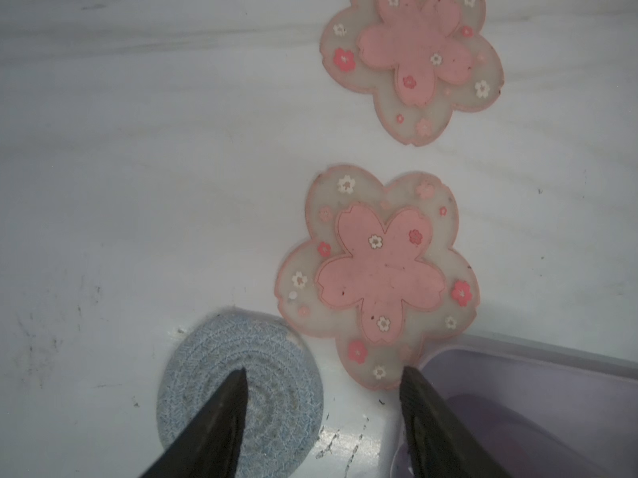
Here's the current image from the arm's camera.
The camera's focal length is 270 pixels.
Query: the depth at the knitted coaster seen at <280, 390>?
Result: Depth: 18.7 centimeters.
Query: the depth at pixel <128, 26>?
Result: Depth: 18.9 centimeters.
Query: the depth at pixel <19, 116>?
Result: Depth: 17.9 centimeters.
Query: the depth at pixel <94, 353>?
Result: Depth: 17.6 centimeters.
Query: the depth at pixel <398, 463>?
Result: Depth: 19.0 centimeters.
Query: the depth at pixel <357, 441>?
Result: Depth: 19.1 centimeters.
